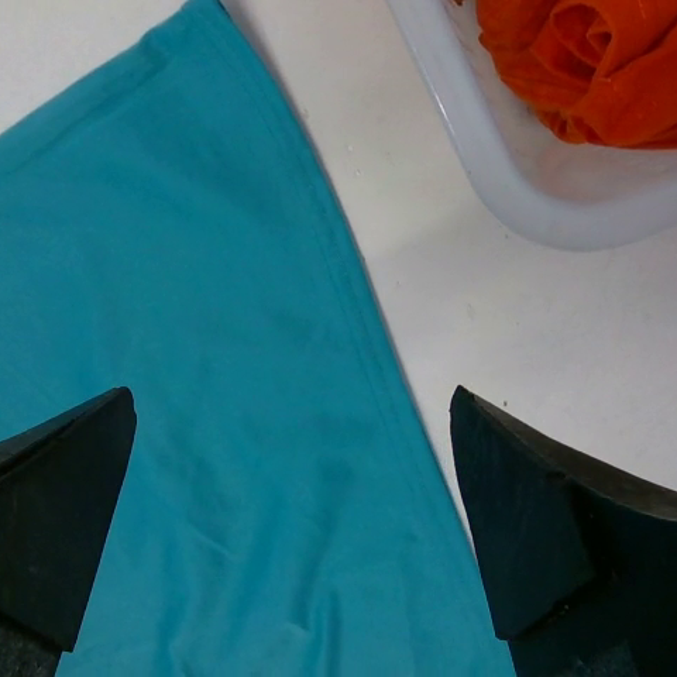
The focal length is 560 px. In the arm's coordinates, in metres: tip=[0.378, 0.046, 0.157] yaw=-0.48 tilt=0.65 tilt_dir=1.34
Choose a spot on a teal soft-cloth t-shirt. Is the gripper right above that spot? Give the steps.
Teal soft-cloth t-shirt: pixel (148, 239)
Where the gripper would land: (354, 304)
Error right in the image ≈ -0.109 m
Error up in the image ≈ 0.032 m
Image right, in the arm's axes = (cos(yaw), sin(yaw)) = (cos(-0.48), sin(-0.48)) = (0.887, -0.462)
Image up, in the arm's axes = (-sin(yaw), cos(yaw)) = (0.462, 0.887)
Move = error right × image right + error up × image up = -0.109 × (0.887, -0.462) + 0.032 × (0.462, 0.887) = (-0.082, 0.079) m
Goal = tip + move = (0.378, 0.046) + (-0.082, 0.079) = (0.296, 0.125) m
Length of the move = √((-0.082)² + 0.079²) = 0.114 m
Lined up (within 0.02 m)? 0.114 ≥ 0.02, so no
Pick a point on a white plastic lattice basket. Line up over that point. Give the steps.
White plastic lattice basket: pixel (559, 193)
Where the gripper would land: (354, 304)
Error right in the image ≈ 0.073 m
Error up in the image ≈ 0.055 m
Image right, in the arm's axes = (cos(yaw), sin(yaw)) = (cos(-0.48), sin(-0.48)) = (0.887, -0.462)
Image up, in the arm's axes = (-sin(yaw), cos(yaw)) = (0.462, 0.887)
Move = error right × image right + error up × image up = 0.073 × (0.887, -0.462) + 0.055 × (0.462, 0.887) = (0.090, 0.015) m
Goal = tip + move = (0.378, 0.046) + (0.090, 0.015) = (0.468, 0.061) m
Length of the move = √(0.090² + 0.015²) = 0.091 m
Lined up to begin with (within 0.02 m)? 0.091 ≥ 0.02, so no
